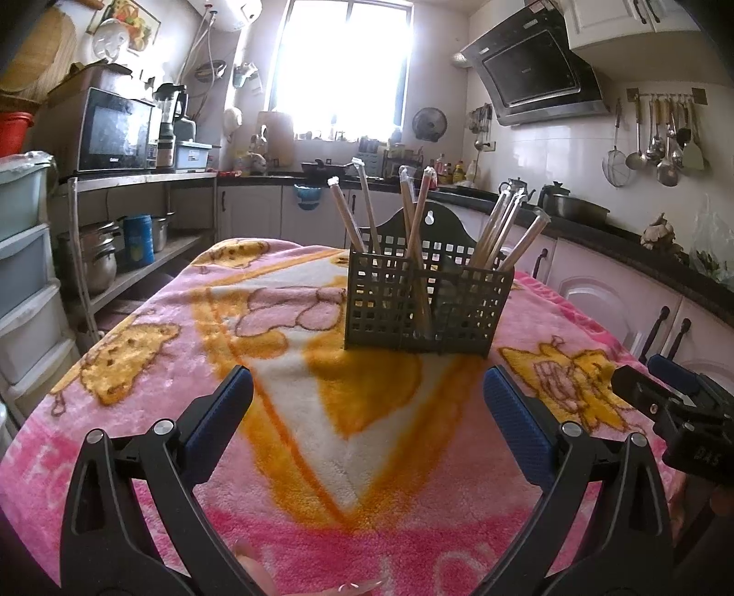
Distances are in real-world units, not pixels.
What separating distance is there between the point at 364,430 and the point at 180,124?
1.746 meters

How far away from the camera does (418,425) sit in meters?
0.212

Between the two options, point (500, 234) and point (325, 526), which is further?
point (500, 234)

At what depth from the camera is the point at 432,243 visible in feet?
1.112

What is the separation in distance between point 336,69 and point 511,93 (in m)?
1.467

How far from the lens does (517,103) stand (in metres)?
1.220

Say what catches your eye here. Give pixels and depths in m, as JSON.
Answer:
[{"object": "pink blanket", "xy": [367, 440], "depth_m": 0.192}, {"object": "dark grid-walled utensil holder", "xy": [427, 305], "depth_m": 0.295}]

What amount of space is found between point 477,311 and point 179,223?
1862 millimetres

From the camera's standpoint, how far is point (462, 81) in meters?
1.878

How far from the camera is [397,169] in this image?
205.0 centimetres

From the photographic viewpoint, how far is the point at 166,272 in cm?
112.2

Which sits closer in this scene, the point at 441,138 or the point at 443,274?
the point at 443,274

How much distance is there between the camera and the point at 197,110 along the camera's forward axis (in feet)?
4.597

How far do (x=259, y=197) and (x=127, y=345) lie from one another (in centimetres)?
152.3

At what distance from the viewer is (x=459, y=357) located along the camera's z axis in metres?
0.309

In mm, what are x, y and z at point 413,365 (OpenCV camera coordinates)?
(49, 76, 287)

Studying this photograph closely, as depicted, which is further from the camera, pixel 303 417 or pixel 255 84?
pixel 255 84

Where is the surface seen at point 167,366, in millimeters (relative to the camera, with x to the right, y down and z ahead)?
(-202, 76, 228)
